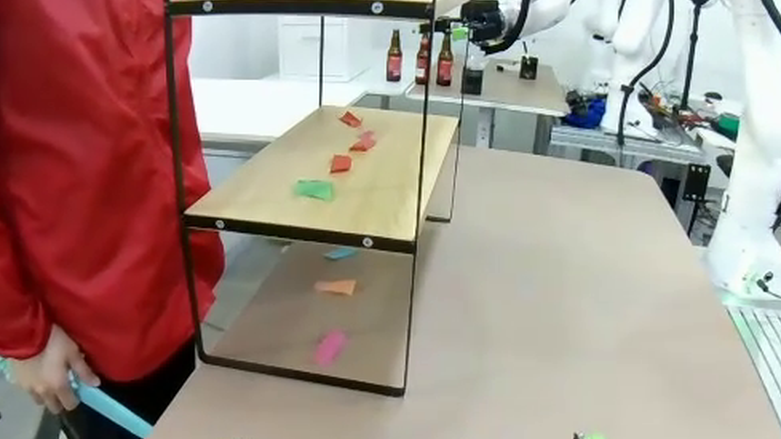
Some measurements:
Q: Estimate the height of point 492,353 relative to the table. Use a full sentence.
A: Relative to the table, the height of point 492,353 is 0 millimeters.
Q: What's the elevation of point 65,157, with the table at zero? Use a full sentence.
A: Relative to the table, the height of point 65,157 is 174 millimeters.
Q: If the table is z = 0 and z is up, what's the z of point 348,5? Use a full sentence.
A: Point 348,5 is 334 millimeters above the table.
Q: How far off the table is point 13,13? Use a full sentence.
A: Relative to the table, the height of point 13,13 is 343 millimeters.
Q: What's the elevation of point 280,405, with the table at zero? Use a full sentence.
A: Relative to the table, the height of point 280,405 is 0 millimeters.
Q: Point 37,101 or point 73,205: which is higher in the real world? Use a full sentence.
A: Of point 37,101 and point 73,205, point 37,101 is higher.
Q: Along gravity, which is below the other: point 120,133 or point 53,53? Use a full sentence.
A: Of point 120,133 and point 53,53, point 120,133 is lower.
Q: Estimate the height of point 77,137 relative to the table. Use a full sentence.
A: Measured up from the table, point 77,137 is at 193 millimeters.
